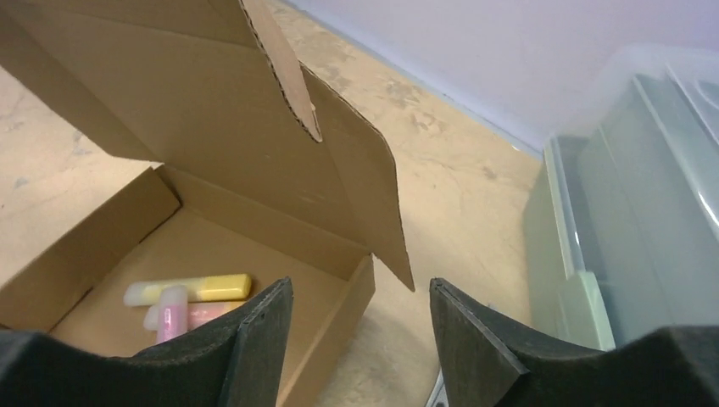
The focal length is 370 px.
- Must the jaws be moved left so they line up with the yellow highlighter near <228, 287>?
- yes
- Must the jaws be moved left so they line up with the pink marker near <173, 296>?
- yes
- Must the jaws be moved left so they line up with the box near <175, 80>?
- yes
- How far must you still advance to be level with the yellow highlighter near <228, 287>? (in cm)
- 9.6 cm
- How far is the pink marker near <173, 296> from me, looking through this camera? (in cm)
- 32.3 cm
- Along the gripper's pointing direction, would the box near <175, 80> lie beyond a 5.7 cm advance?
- yes
